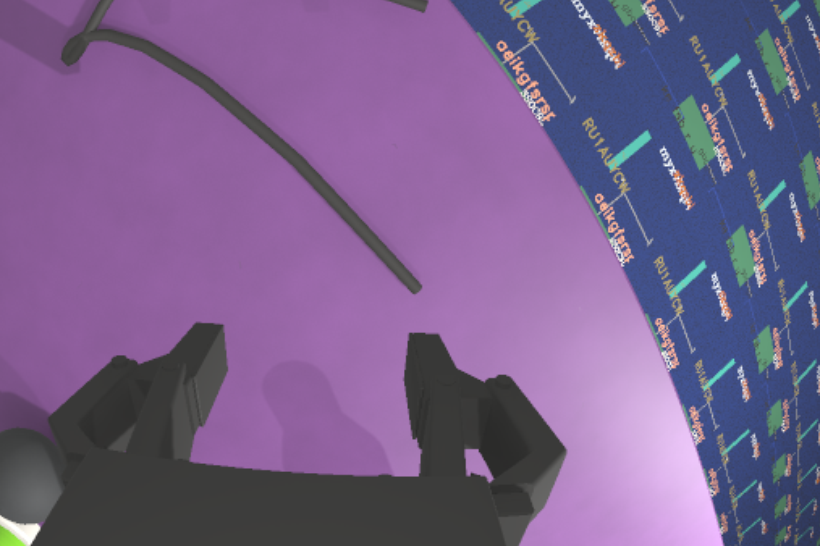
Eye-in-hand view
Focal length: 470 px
the ball along-axis offset from the jaw tips (inches) ... 1.2
Cam view up-or-down from the gripper's centerline for the ball ... down
gripper-frame offset to the surface at [594, 491] (inches) ... right 7.5, down 7.1, forward 3.5
